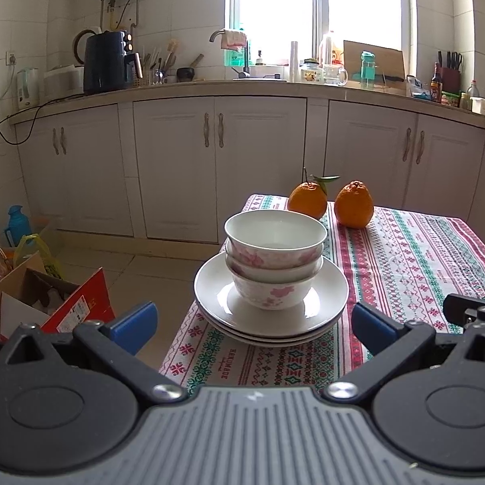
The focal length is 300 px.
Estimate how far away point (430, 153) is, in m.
1.08
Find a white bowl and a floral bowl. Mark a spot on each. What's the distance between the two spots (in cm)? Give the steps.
White bowl: at (270, 239), depth ≈ 35.1 cm
Floral bowl: at (265, 296), depth ≈ 30.4 cm
Offset across the image ≈ 5.7 cm
Depth offset = 35.1 - 30.4 = 4.7 cm
Distance = √(offset across the image² + depth offset²) = √(5.7² + 4.7²) = 7.4 cm
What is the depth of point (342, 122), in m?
1.09
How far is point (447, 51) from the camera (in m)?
1.19
